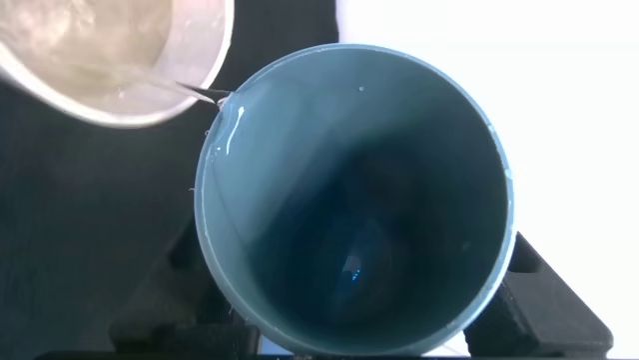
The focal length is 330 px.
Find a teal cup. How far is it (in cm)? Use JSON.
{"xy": [354, 200], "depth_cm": 13.3}
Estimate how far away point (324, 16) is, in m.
0.345
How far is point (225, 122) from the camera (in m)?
0.080
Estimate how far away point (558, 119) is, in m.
0.389
